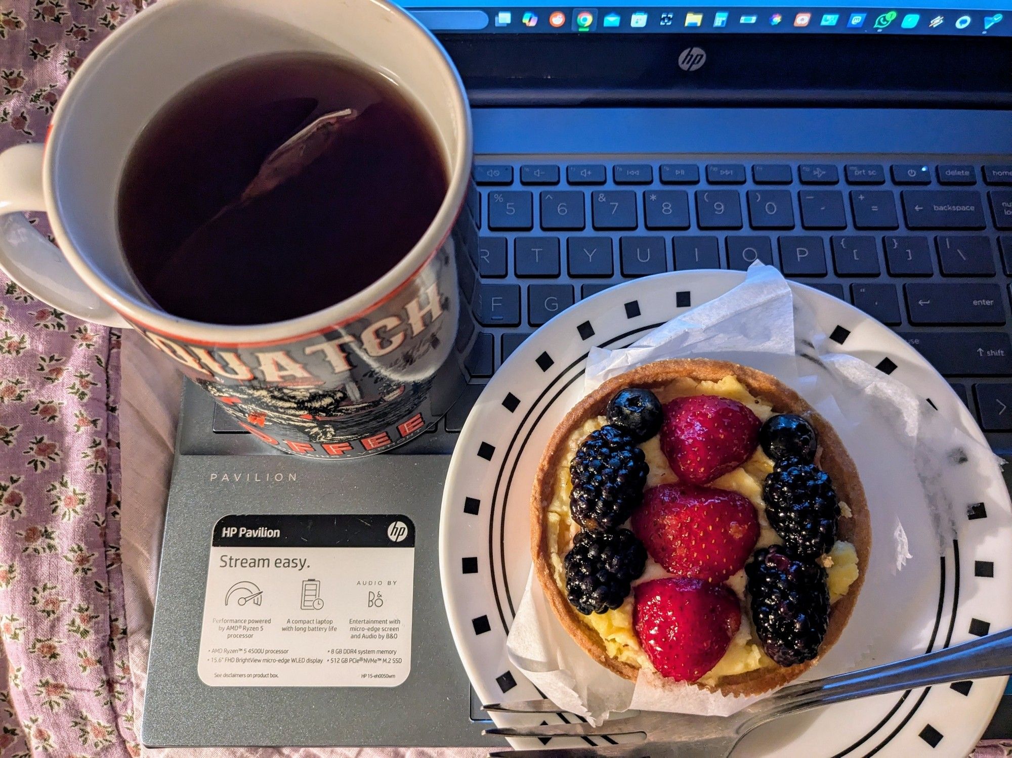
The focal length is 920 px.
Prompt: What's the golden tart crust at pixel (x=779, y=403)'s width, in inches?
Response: About 3.8 in across.

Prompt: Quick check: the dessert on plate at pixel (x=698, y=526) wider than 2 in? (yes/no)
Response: yes

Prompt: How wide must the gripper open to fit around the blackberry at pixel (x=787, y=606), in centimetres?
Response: roughly 2.1 cm

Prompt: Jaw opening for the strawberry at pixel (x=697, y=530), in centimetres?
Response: Close to 2.5 cm.

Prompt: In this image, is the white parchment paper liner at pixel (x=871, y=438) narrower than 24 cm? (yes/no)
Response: yes

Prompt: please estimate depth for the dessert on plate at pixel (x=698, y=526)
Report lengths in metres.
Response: Its depth is about 0.254 m.

